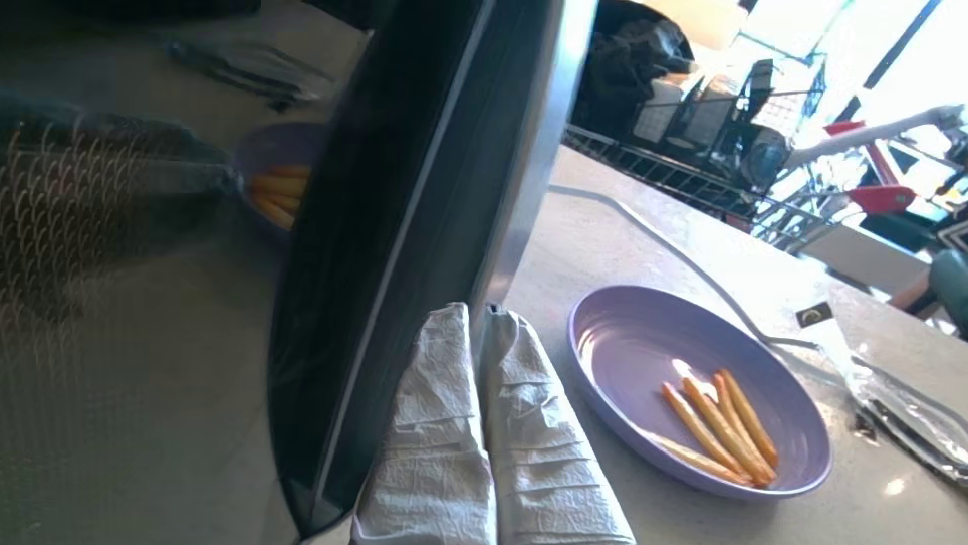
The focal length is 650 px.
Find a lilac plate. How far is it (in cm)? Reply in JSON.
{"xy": [646, 343], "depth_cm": 49.6}
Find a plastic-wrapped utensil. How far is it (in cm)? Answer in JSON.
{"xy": [929, 431], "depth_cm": 52.3}
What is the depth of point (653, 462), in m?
0.390
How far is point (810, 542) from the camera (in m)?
0.401
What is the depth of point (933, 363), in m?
0.643
